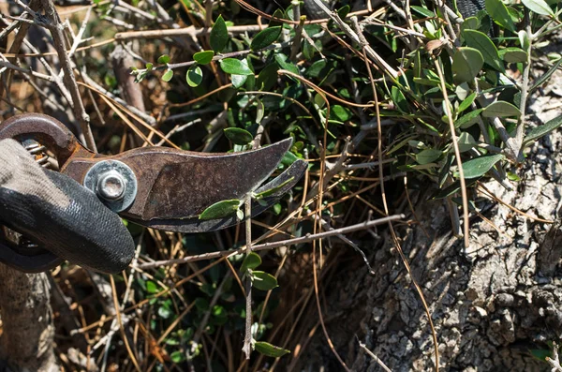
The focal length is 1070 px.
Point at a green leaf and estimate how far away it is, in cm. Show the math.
Location: (480, 165)
Endpoints: (464, 172), (503, 156)
Apparent size = √((503 - 464)² + (172 - 156)²) = 42 px
Actual size ≈ 1.6 cm
Distance from the camera = focal length · actual size / apparent size = 1070 · 1.6 / 42 = 40.8 cm
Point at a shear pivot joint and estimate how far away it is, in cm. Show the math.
Location: (112, 184)
Endpoints: (93, 166), (132, 202)
Apparent size = √((132 - 93)² + (202 - 166)²) = 53 px
Actual size ≈ 2.0 cm
Distance from the camera = focal length · actual size / apparent size = 1070 · 2.0 / 53 = 40.4 cm
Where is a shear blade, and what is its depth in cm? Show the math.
Location: (227, 222)
Endpoints: (131, 220), (305, 170)
Apparent size = √((305 - 131)² + (220 - 170)²) = 181 px
Actual size ≈ 6.9 cm
Distance from the camera = focal length · actual size / apparent size = 1070 · 6.9 / 181 = 40.8 cm
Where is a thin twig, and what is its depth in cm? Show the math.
Location: (273, 245)
Endpoints: (136, 267), (404, 216)
Apparent size = √((404 - 136)² + (267 - 216)²) = 273 px
Actual size ≈ 11.0 cm
Distance from the camera = focal length · actual size / apparent size = 1070 · 11.0 / 273 = 43.1 cm
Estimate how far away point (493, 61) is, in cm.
40.3
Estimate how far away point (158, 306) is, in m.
0.525
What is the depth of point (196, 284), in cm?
52.1
